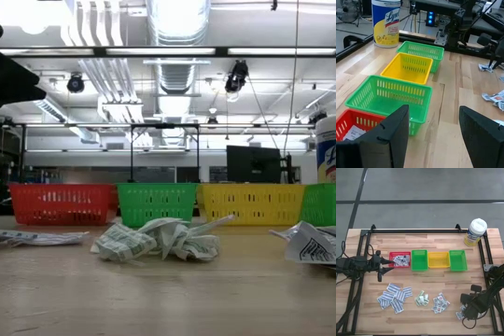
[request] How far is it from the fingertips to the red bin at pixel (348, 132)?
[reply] roughly 21.8 cm
